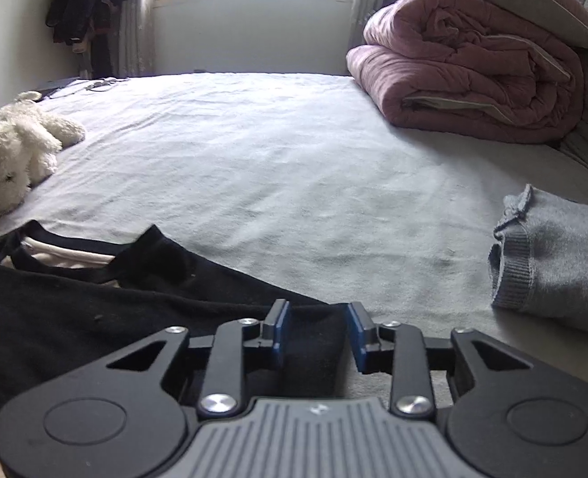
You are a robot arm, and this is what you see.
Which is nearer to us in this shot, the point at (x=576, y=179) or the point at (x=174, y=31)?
The point at (x=576, y=179)
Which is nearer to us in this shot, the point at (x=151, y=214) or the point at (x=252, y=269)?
The point at (x=252, y=269)
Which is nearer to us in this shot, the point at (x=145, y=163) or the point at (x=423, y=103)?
The point at (x=145, y=163)
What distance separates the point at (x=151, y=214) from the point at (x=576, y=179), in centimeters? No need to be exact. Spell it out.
Sixty-four centimetres
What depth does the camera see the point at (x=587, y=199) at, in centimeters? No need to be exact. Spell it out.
Thirty-seven centimetres
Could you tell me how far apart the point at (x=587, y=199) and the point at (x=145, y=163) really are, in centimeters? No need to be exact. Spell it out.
Sixty-six centimetres
